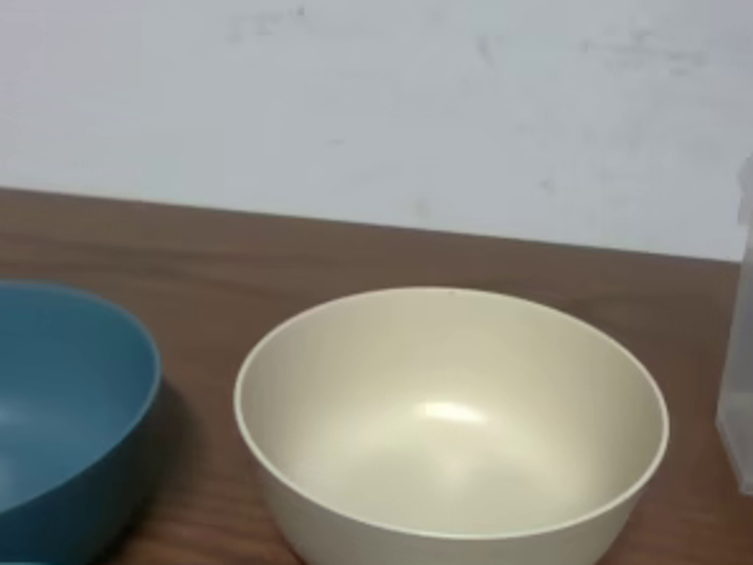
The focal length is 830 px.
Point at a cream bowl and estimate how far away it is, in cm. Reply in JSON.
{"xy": [452, 419], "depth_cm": 40.0}
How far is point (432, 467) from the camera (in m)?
0.382
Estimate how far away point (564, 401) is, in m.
0.378
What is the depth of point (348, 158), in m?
0.596
